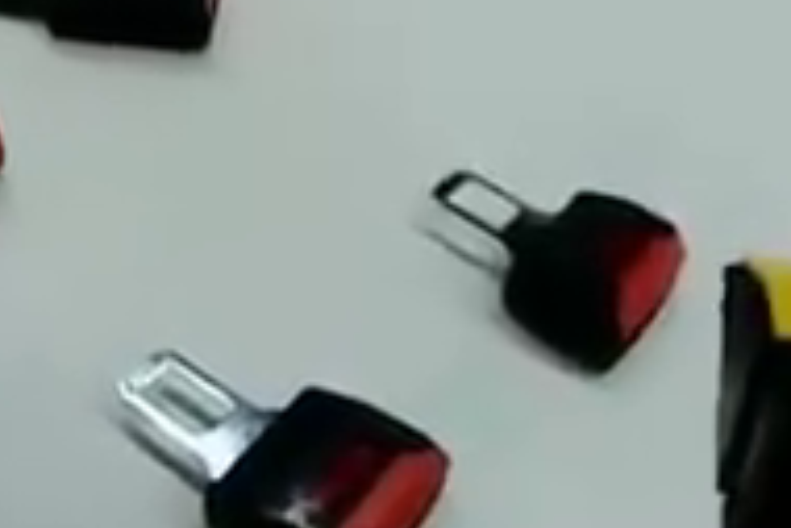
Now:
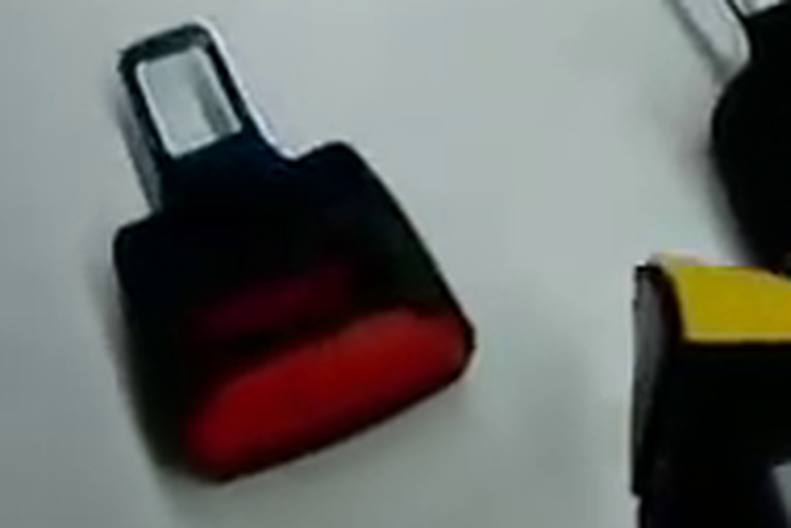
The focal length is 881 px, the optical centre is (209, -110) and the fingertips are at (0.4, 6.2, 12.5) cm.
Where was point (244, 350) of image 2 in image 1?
[330, 519]
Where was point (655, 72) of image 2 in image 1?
[449, 285]
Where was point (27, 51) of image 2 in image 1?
[15, 411]
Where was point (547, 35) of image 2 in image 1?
[372, 287]
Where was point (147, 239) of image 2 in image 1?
[232, 485]
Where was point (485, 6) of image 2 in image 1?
[323, 282]
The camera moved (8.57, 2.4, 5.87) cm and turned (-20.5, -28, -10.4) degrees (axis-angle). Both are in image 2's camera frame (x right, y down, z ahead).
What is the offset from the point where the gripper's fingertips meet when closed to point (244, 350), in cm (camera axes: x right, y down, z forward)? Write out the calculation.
Same point in image 1: (330, 519)
Lens distortion: significant, but it mostly cancels in the depth
Corrected for the turn = (330, 519) rotated by (20.5, 28, 10.4) degrees = (675, 232)
Parallax in x = 675 - 244 = 431 px
Pixels from centre = 675 - 209 = 466 px
Depth = (focal length * move right - pixels from centre * move ahead) / parallax = (881 * 8.57 - 466 * 5.87) / 431 = (7550.17 - 2735.42) / 431 = 4814.75 / 431 = 11.2 cm
Right of the camera ≈ 0.5 cm
Down from the camera ≈ 6.5 cm
Offset = (right, down, depth) - fingertips = (0.5, 6.5, 11.2) - (0.4, 6.2, 12.5) = (0.1, 0.3, -1.3) cm
If I closed now, would that point be between the fingertips? yes
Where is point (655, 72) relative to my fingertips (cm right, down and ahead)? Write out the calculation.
Same point in image 1: (449, 285)
Lens distortion: too large to triangulate
Estimated depth ≈ 16.5 cm
Right of the camera ≈ 9.4 cm
Down from the camera ≈ 3.8 cm
Offset = (right, down, depth) - fingertips = (9.4, 3.8, 16.5) - (0.4, 6.2, 12.5) = (9.0, -2.4, 4.0) cm
If I closed now, would that point be between the fingertips? no
